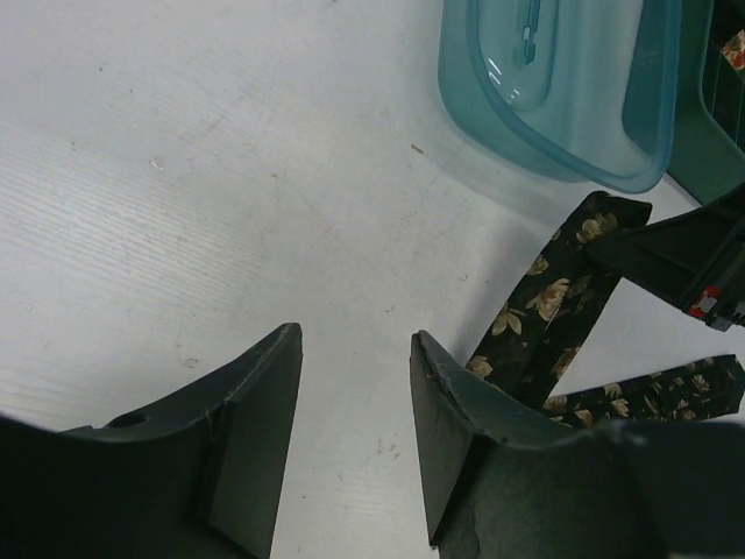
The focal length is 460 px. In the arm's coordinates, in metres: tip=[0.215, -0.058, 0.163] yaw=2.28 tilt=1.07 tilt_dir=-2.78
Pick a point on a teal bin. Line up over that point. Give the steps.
Teal bin: at (560, 84)
Going straight down, the gripper lands at: (232, 329)
Error right in the picture ≈ 0.318 m
Error up in the picture ≈ 0.246 m
Picture right, in the arm's axes = (cos(yaw), sin(yaw)) = (cos(2.28), sin(2.28)) = (-0.651, 0.759)
Picture up, in the arm's axes = (-sin(yaw), cos(yaw)) = (-0.759, -0.651)
Move = error right · picture right + error up · picture up = 0.318 · (-0.651, 0.759) + 0.246 · (-0.759, -0.651) = (-0.394, 0.081) m
New position = tip + move = (0.215, -0.058) + (-0.394, 0.081) = (-0.179, 0.023) m
Distance to move = √((-0.394)² + 0.081²) = 0.402 m
Already lined up (within 0.02 m)? 0.402 ≥ 0.02, so no
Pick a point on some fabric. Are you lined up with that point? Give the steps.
Fabric: at (544, 323)
Going straight down, the gripper lands at: (232, 329)
Error right in the picture ≈ 0.210 m
Error up in the picture ≈ 0.005 m
Picture right, in the arm's axes = (cos(yaw), sin(yaw)) = (cos(2.28), sin(2.28)) = (-0.651, 0.759)
Picture up, in the arm's axes = (-sin(yaw), cos(yaw)) = (-0.759, -0.651)
Move = error right · picture right + error up · picture up = 0.210 · (-0.651, 0.759) + 0.005 · (-0.759, -0.651) = (-0.141, 0.156) m
New position = tip + move = (0.215, -0.058) + (-0.141, 0.156) = (0.074, 0.098) m
Distance to move = √((-0.141)² + 0.156²) = 0.210 m
Lined up (within 0.02 m)? 0.210 ≥ 0.02, so no
